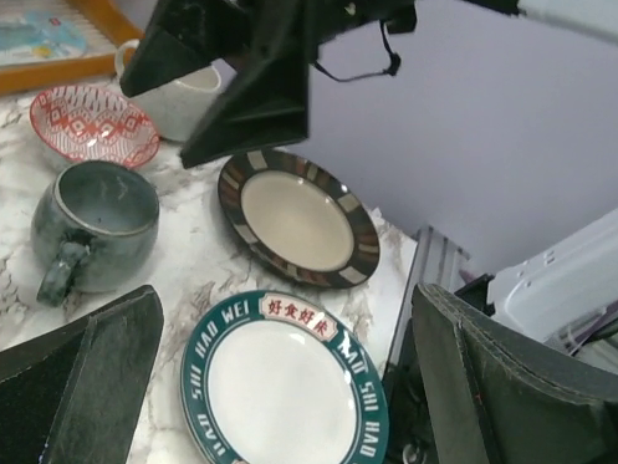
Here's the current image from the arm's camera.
**If someone slid the lettered plate located at column 284, row 394 over to the mug located at column 115, row 215, would it travel up or down in the frame?**
Up

**In terms of the image's left and right, which way does the lettered plate located at column 284, row 394 go to reach the mug located at column 115, row 215?**
Left

**gripper goes 3.7 centimetres forward, fingertips past the lettered plate located at column 284, row 394? Yes or no?**
No

**Would the fingertips stop short of being level with the mug located at column 115, row 215 if the gripper moved 10 centimetres the way it points? Yes or no?**
Yes

